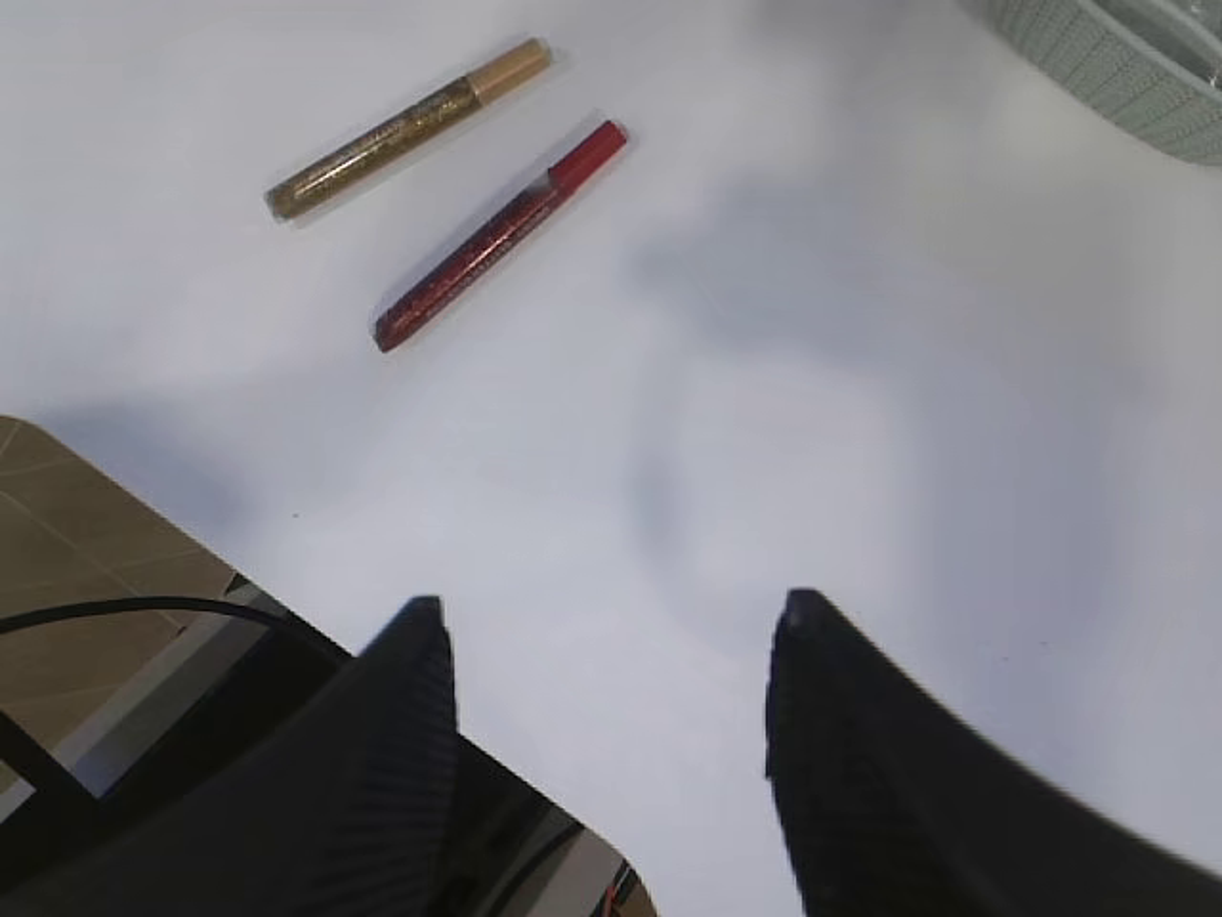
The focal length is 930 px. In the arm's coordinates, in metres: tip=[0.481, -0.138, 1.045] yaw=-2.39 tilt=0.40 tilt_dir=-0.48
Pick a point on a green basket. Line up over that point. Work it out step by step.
Green basket: pixel (1093, 46)
Going straight down, the gripper lands at: (684, 455)
Offset right in the image ≈ 0.133 m
Offset up in the image ≈ 0.135 m
Image right, in the arm's axes = (cos(yaw), sin(yaw)) = (cos(-2.39), sin(-2.39)) = (-0.731, -0.683)
Image up, in the arm's axes = (-sin(yaw), cos(yaw)) = (0.683, -0.731)
Move = offset right · image right + offset up · image up = 0.133 · (-0.731, -0.683) + 0.135 · (0.683, -0.731) = (-0.005, -0.190) m
New position = tip + move = (0.481, -0.138) + (-0.005, -0.190) = (0.476, -0.328) m
Length of the move = √((-0.005)² + (-0.190)²) = 0.190 m
Lined up before moving (within 0.02 m)? 0.190 ≥ 0.02, so no
